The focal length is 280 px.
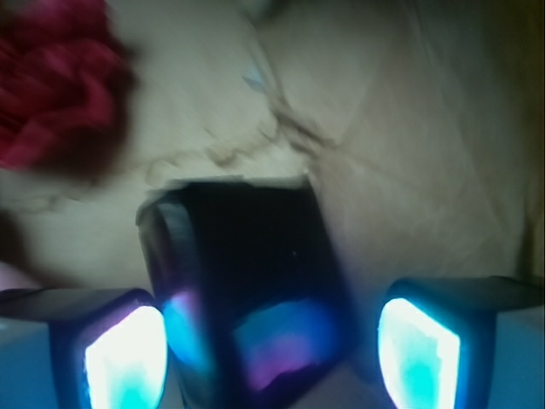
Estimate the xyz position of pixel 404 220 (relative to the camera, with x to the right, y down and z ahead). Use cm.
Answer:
(4.4, 0.4, 8.4)

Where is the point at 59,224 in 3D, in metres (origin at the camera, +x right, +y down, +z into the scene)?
(-0.067, 0.005, 0.090)

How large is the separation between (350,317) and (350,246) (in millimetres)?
21

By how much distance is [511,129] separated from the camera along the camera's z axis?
0.08 metres

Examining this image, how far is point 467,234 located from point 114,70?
0.406 feet

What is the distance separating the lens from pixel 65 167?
92 millimetres

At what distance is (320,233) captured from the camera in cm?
8.5

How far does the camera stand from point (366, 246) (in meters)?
0.08

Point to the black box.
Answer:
[246,282]

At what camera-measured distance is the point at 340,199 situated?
8.6 centimetres

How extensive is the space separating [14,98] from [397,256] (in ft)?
0.36

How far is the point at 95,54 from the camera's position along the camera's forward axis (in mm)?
78

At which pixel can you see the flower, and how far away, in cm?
(50, 94), 6.9 cm

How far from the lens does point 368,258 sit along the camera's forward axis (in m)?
0.08

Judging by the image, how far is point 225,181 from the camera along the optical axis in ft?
0.29
